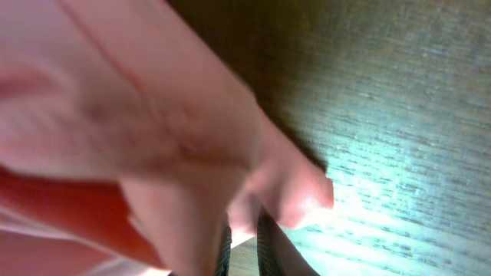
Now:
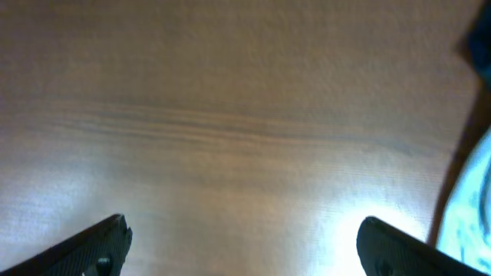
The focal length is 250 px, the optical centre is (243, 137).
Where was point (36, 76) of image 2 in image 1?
out of view
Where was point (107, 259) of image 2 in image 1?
on the gripper
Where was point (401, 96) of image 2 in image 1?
out of view
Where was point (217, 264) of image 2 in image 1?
out of view
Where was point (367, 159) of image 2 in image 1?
out of view
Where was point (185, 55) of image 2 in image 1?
out of view
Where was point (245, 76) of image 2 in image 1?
out of view
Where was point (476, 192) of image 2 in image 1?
out of view
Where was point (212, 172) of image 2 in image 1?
out of view
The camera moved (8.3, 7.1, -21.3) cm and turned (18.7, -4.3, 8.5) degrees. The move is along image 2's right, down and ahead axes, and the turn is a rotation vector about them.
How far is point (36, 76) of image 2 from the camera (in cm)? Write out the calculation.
Match in image 1: out of view, so can't triangulate
Depth ≈ 31.1 cm
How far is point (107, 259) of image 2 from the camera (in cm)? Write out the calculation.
Match in image 1: it moves with the camera, so can't triangulate
Depth ≈ 8.1 cm
